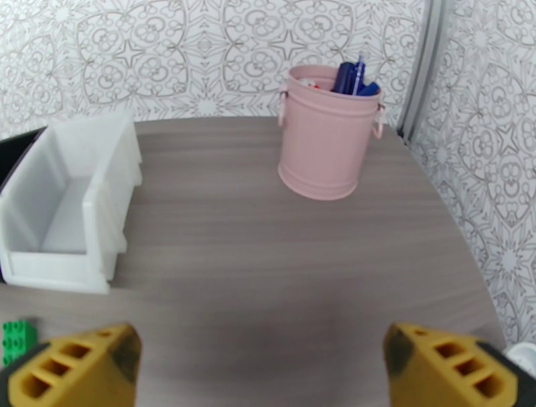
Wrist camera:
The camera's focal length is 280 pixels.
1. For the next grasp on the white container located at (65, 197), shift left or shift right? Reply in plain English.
To reach the white container located at (65, 197), the hand has to go left.
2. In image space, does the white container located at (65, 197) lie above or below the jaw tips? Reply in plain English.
The white container located at (65, 197) appears above the jaw tips in the photo.
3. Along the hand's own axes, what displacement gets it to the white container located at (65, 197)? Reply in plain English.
The hand-frame displacement from the fingertips to the white container located at (65, 197) is 23.5 cm to the left, 2.7 cm down and 18.0 cm forward.
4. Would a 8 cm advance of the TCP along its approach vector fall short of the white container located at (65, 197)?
Yes
